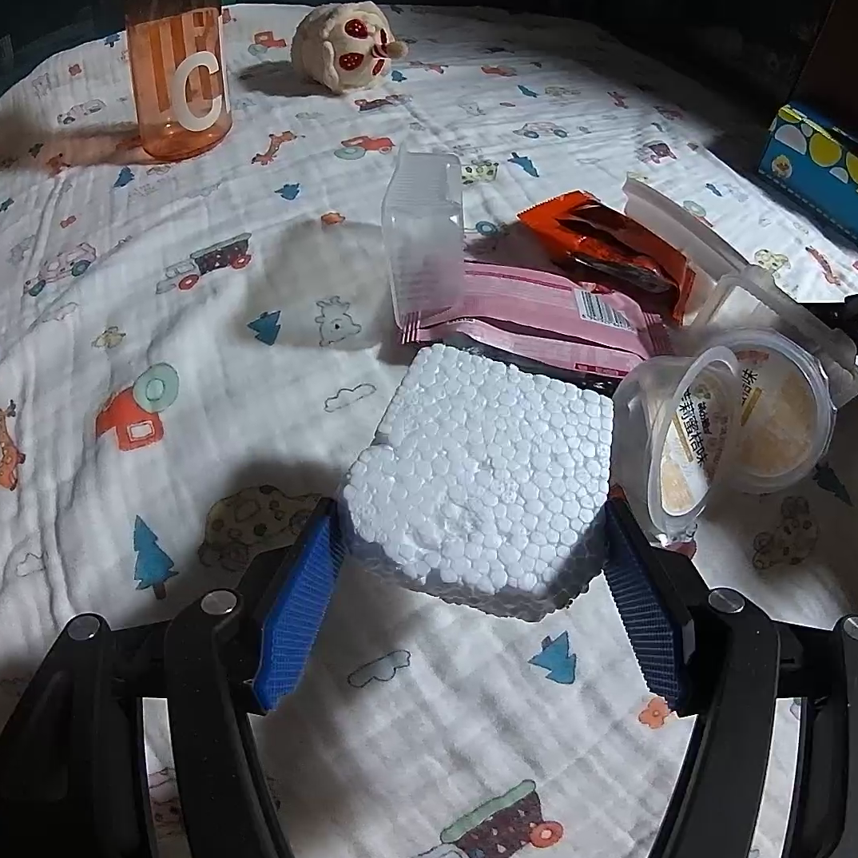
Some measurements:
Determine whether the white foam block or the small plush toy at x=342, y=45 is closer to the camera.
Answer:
Closer: the white foam block
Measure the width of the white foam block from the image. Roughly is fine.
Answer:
The white foam block: about 60 millimetres.
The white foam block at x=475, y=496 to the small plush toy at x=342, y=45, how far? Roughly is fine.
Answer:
Best guess: 384 millimetres.
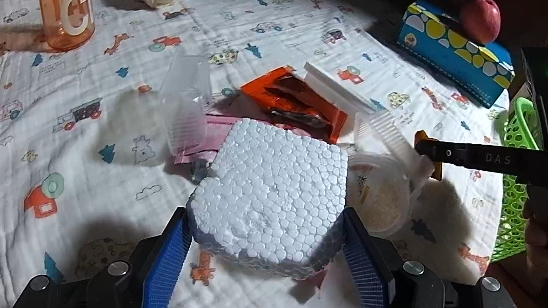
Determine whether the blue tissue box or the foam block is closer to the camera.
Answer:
Closer: the foam block
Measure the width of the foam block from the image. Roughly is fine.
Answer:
The foam block: about 58 millimetres.
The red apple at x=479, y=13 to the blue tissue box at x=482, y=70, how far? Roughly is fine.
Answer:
Best guess: 96 millimetres.
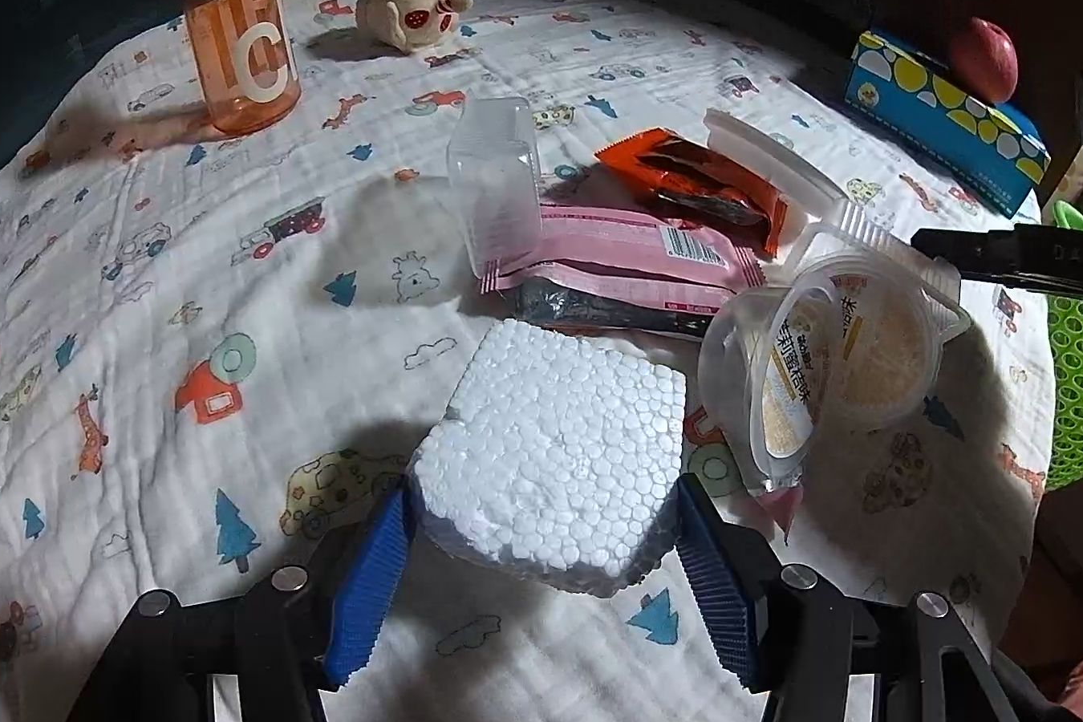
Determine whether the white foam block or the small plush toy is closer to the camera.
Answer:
Closer: the white foam block
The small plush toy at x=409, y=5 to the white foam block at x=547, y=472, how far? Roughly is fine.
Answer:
Best guess: 385 millimetres.
